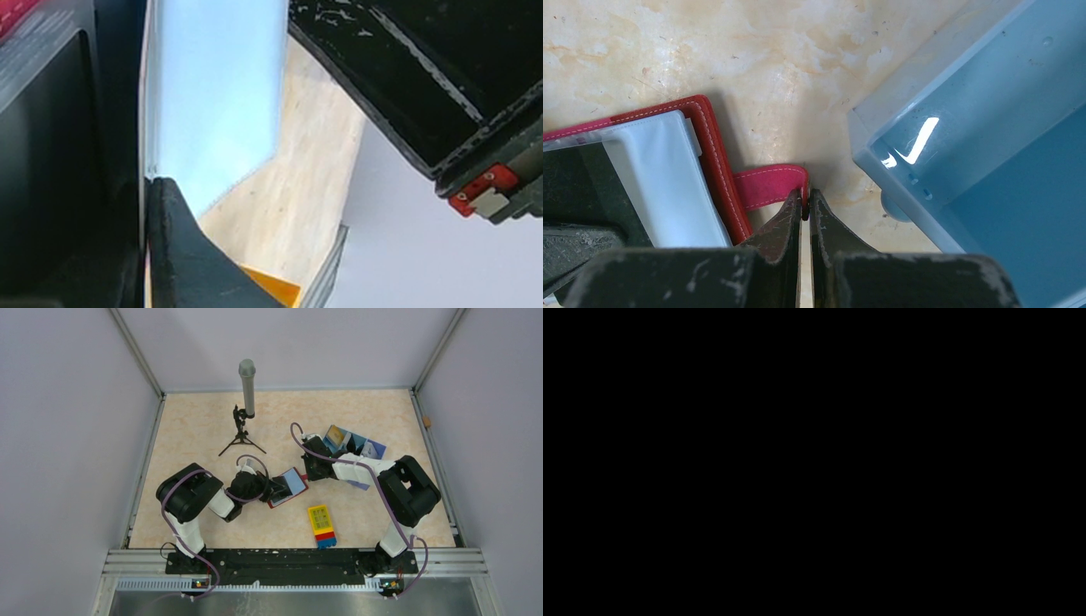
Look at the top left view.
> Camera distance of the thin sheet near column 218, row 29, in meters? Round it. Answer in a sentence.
In this image, the depth of the thin sheet near column 218, row 29 is roughly 0.16 m.
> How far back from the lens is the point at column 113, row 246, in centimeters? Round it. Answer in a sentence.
The distance between the lens and the point at column 113, row 246 is 10 cm.
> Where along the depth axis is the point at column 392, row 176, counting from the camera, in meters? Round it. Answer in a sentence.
Seen from the camera, the point at column 392, row 176 lies at a depth of 0.77 m.
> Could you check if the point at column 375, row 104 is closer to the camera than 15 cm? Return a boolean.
false
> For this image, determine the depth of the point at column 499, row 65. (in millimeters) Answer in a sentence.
From the lens, the point at column 499, row 65 is about 197 mm away.
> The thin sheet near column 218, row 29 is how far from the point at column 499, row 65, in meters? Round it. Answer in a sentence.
The distance separating the point at column 499, row 65 and the thin sheet near column 218, row 29 is roughly 0.08 m.
